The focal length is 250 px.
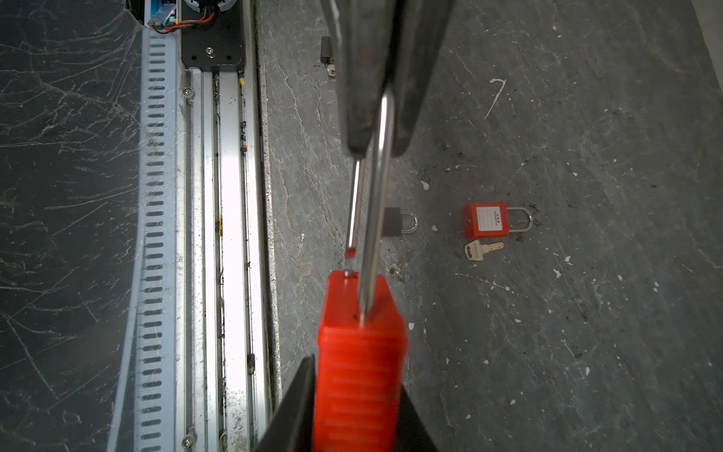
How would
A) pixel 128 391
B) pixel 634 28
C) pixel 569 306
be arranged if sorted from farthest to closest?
1. pixel 634 28
2. pixel 569 306
3. pixel 128 391

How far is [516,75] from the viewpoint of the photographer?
0.363 meters

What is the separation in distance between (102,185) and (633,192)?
66.8cm

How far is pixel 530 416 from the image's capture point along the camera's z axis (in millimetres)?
292

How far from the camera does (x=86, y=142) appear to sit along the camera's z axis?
28.2 centimetres

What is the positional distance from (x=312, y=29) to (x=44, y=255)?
0.389m

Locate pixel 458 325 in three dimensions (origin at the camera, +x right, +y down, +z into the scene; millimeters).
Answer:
(133, 110, 299)

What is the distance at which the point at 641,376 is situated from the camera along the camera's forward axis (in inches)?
12.38

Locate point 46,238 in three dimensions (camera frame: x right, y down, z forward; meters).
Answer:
(-0.309, 0.012, 0.263)

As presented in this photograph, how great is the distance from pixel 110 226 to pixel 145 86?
0.514 ft

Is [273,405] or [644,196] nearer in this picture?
[273,405]

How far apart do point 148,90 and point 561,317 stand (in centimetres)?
56.0

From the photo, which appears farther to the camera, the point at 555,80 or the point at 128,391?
the point at 555,80

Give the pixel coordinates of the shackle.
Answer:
(374, 215)

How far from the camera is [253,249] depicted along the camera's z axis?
0.288 meters

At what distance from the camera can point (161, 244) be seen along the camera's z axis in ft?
0.902

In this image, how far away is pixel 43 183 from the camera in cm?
27.0

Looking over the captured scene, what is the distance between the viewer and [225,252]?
0.929 feet

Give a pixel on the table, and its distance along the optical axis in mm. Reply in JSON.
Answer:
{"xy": [586, 333], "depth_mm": 315}
